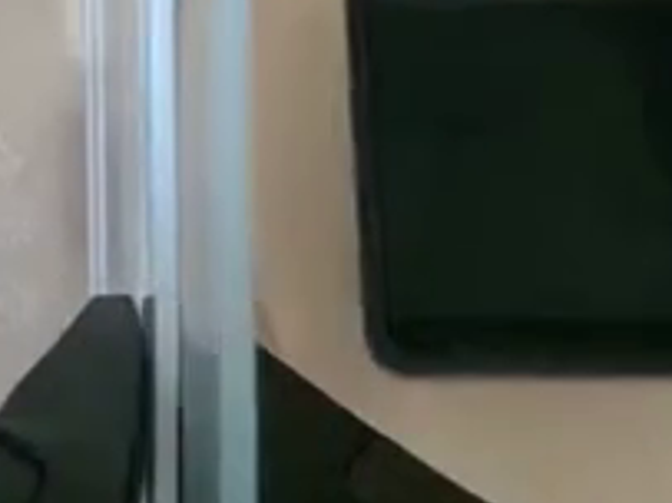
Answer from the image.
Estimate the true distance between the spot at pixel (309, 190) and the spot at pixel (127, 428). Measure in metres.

It's about 0.194 m.

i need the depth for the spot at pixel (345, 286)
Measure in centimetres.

About 26.5 cm.

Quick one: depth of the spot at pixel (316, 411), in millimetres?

Approximately 81 mm.

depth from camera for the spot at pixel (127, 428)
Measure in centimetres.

It's roughly 7.5 cm from the lens.

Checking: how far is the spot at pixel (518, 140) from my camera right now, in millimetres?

Depth: 278 mm.

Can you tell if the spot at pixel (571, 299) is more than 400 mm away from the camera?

no

